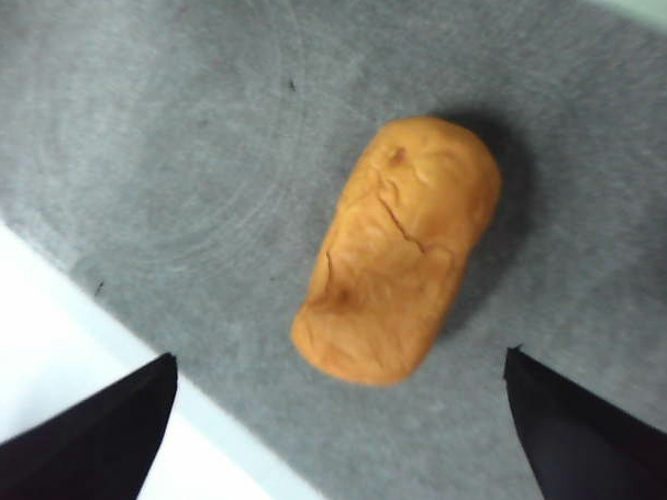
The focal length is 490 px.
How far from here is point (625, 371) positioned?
0.166 m

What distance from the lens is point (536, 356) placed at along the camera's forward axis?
177 mm

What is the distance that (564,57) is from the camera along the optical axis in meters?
0.168

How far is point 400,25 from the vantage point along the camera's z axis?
18.8cm

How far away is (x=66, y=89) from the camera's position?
0.256 meters

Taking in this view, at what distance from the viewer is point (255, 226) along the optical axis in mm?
219

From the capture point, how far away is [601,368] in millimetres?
169

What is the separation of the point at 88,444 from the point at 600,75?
0.583 ft

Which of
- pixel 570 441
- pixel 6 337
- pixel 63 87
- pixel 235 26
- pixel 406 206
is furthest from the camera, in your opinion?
pixel 6 337

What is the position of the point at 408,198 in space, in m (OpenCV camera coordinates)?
(0.022, -0.015, 0.145)

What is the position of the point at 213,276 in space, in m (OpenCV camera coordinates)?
(-0.055, 0.012, 0.229)

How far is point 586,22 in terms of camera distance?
16.5 cm

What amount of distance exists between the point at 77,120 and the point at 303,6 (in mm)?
133

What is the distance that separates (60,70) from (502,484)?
0.280 m

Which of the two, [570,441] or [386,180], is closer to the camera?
[570,441]

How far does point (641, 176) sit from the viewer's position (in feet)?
0.529

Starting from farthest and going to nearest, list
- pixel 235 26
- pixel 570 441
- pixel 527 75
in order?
1. pixel 235 26
2. pixel 527 75
3. pixel 570 441

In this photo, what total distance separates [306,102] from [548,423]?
0.153m

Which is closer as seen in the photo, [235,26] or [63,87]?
[235,26]

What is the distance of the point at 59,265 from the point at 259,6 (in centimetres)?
16.9

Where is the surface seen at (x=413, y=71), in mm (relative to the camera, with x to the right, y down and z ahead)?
(30, -68, 188)

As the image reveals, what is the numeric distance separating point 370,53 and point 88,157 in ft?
0.505

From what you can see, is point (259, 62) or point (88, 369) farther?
point (88, 369)
